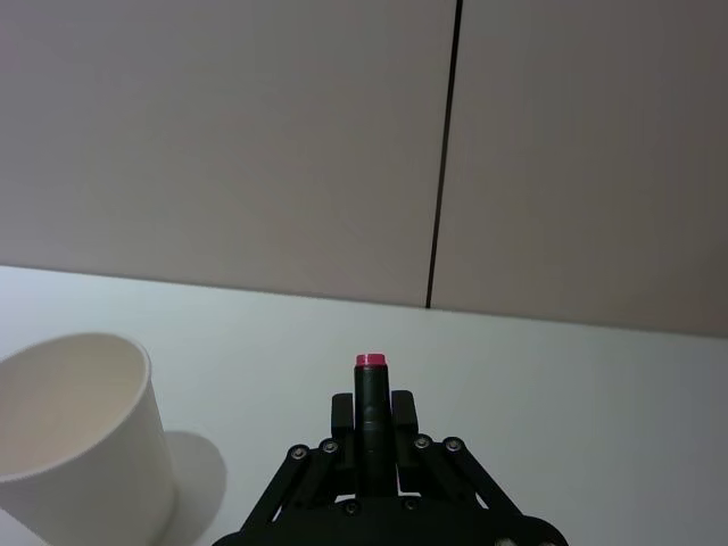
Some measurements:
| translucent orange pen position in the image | translucent orange pen not visible |
| the spot at (504, 447) depth (from camera) | 32.4 centimetres |
| 3D dist the spot at (55, 130) to the spot at (184, 34) | 16.3 centimetres |
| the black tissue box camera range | not in this picture |
| pen (x, y) | (371, 393) |
